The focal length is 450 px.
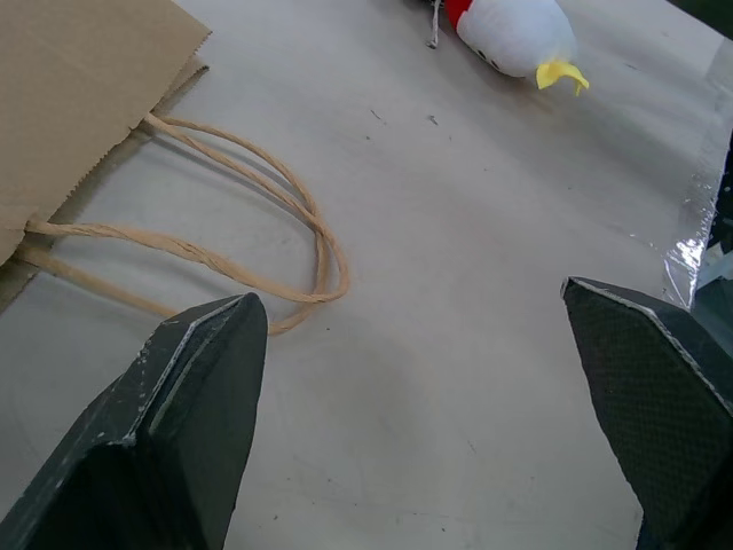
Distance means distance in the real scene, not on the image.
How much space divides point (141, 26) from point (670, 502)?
21.4 centimetres

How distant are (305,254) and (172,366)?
99 millimetres

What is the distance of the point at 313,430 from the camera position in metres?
0.128

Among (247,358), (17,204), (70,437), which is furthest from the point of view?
(17,204)

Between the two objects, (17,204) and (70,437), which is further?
(17,204)

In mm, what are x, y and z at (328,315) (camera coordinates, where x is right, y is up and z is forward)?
(-13, -13, 150)

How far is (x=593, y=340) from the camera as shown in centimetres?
8.9

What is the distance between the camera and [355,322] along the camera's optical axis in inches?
5.99

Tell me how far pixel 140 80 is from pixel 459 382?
0.158 m

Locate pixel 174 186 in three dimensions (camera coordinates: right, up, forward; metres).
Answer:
(-0.067, 0.031, 0.159)

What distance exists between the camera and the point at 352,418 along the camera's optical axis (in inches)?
5.24

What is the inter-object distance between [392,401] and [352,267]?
51 millimetres

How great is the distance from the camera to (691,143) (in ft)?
1.104

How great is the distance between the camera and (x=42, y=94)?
0.141m

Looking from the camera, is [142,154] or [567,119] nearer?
[142,154]

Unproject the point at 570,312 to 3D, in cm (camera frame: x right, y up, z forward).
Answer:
(4.5, -0.8, 9.9)

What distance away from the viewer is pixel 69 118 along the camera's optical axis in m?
0.144

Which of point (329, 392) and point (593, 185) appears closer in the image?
point (329, 392)

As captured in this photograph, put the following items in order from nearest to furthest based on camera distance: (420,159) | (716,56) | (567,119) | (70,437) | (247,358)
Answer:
(70,437) → (247,358) → (420,159) → (567,119) → (716,56)

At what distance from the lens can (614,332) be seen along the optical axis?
0.265 feet

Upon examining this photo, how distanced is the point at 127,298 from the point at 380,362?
0.256ft

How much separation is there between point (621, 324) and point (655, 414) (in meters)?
0.016

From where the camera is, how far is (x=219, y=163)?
0.565 feet
